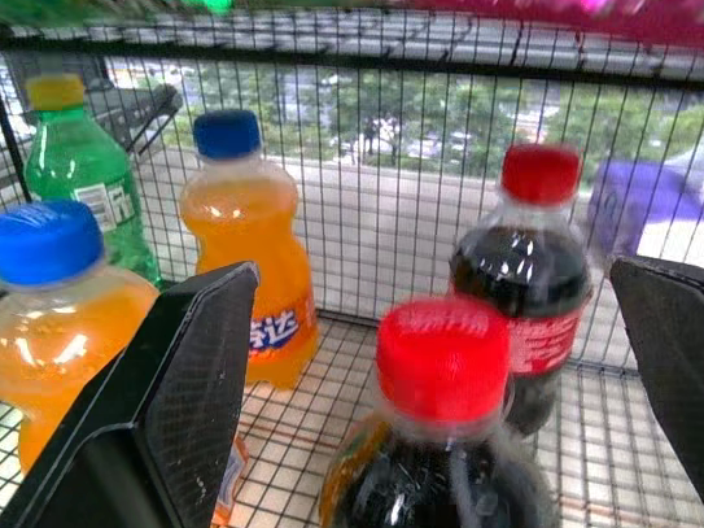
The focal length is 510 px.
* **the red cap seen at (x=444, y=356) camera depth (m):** 0.114
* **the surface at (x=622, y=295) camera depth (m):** 0.096
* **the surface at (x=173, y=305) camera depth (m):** 0.077
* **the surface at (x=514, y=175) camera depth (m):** 0.216
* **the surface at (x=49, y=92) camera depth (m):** 0.287
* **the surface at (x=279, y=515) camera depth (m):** 0.246
